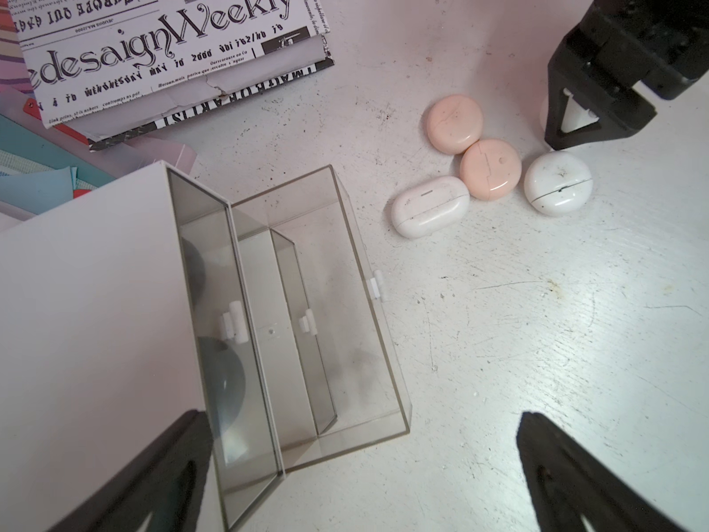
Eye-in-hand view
Measured only along the gripper's pointing direction, how far away from the fingertips is the white box @ (65, 323)?
A. 1.1 inches
B. 0.7 inches
C. 1.9 inches
-> C
State the lateral offset of the white box @ (65, 323) with respect to the gripper tips.
A. left by 5.6 inches
B. right by 5.6 inches
-> A
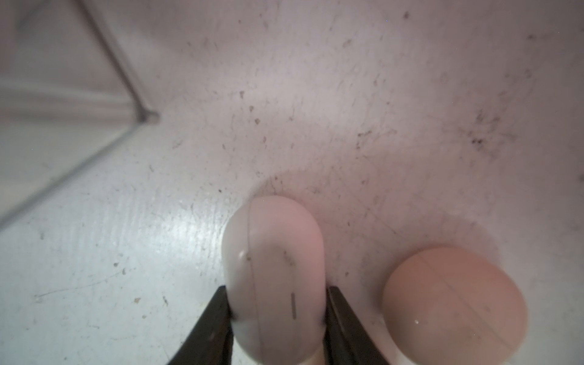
State the lateral offset of the pale pink case @ (455, 304) with respect to the gripper tips.
A. right by 2.5 inches
B. left by 2.5 inches
-> A
